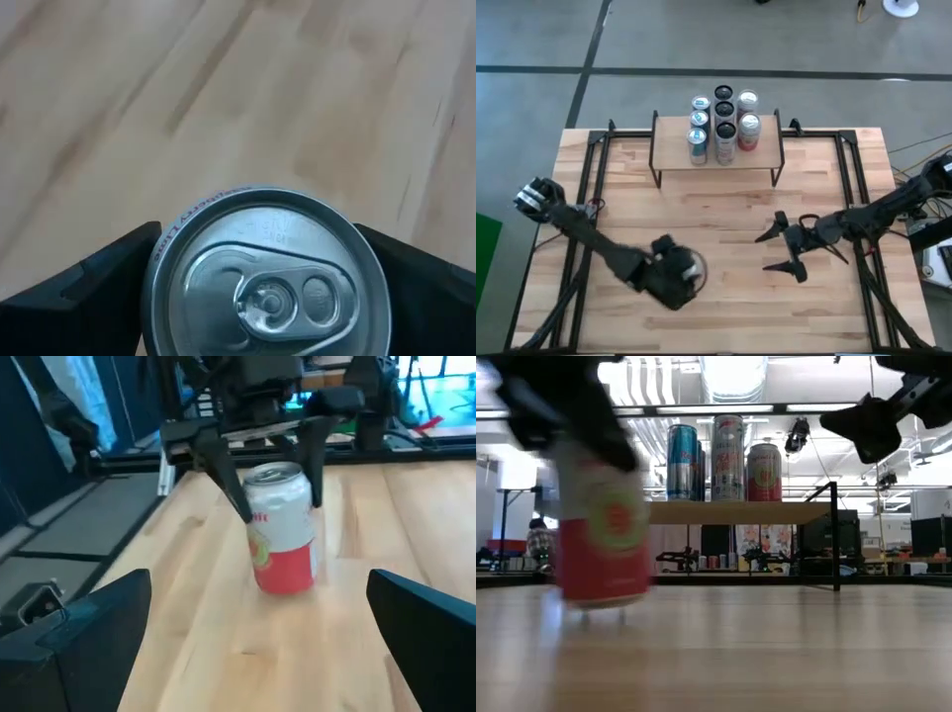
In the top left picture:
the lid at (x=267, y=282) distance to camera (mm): 80
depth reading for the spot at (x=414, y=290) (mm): 74
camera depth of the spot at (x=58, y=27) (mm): 274
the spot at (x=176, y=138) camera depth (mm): 237
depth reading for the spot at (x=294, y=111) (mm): 250
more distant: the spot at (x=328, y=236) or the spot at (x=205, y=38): spot at (x=205, y=38)
